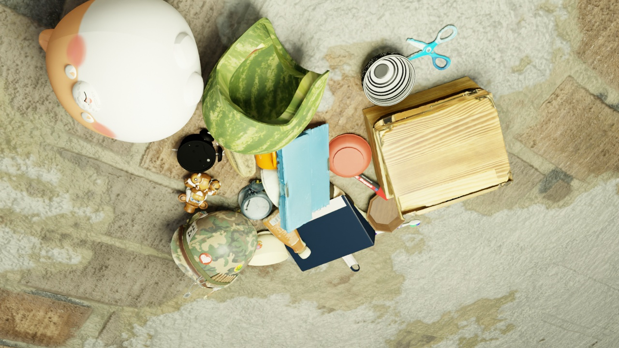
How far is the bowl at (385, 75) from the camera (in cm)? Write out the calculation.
Edges: (388, 52), (388, 106)
Physical size ≈ 12.3 cm
Size in pixels = 106 - 52 = 54 px
Focal length ≈ 440 px
Distance = focal length × physical size / size in pixels = 440 × 12.3 / 54 = 100.2 cm
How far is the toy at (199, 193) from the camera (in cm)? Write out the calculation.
Edges: (208, 174), (185, 210)
Physical size ≈ 10.7 cm
Size in pixels = √((208 - 185)² + (210 - 174)²) = 43 px
Distance = focal length × physical size / size in pixels = 440 × 10.7 / 43 = 109.5 cm
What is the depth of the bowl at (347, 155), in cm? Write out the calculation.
Edges: (350, 133), (350, 177)
Physical size ≈ 11.2 cm
Size in pixels = 177 - 133 = 44 px
Distance = focal length × physical size / size in pixels = 440 × 11.2 / 44 = 112.0 cm
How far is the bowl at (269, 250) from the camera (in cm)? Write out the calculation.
Edges: (253, 256), (289, 256)
Physical size ≈ 10.2 cm
Size in pixels = 289 - 253 = 36 px
Distance = focal length × physical size / size in pixels = 440 × 10.2 / 36 = 124.7 cm
